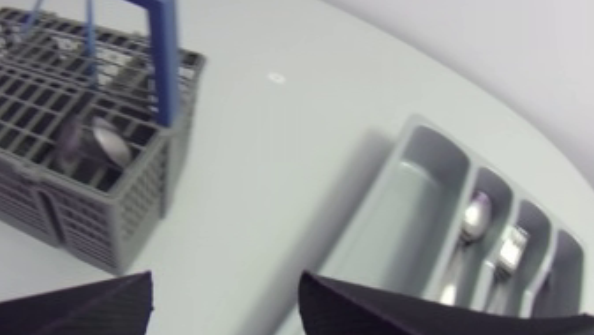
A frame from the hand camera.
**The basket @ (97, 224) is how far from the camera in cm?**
22.7

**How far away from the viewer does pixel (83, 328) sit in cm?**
6.3

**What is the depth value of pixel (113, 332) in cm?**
7.9

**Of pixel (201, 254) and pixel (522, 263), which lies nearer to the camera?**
pixel (201, 254)

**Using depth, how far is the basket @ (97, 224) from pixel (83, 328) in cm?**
18.4

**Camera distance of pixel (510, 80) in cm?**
63.0

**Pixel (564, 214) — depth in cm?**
50.9

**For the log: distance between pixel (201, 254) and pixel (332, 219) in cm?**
13.0

